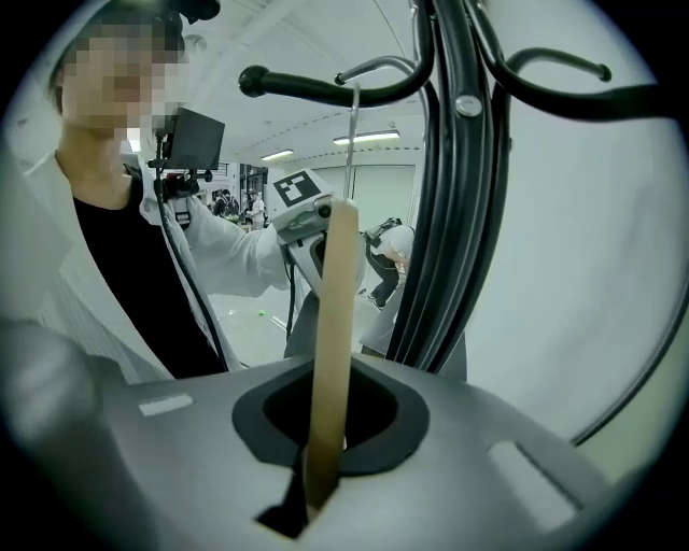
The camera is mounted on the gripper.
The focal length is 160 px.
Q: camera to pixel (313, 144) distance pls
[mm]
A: 3398
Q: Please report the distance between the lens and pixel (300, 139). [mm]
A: 3085
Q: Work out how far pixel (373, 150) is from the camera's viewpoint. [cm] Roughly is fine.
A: 376
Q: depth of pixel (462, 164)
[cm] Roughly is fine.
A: 6
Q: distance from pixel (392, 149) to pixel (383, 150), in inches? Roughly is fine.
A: 11
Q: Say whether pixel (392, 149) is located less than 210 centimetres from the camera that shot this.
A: No.
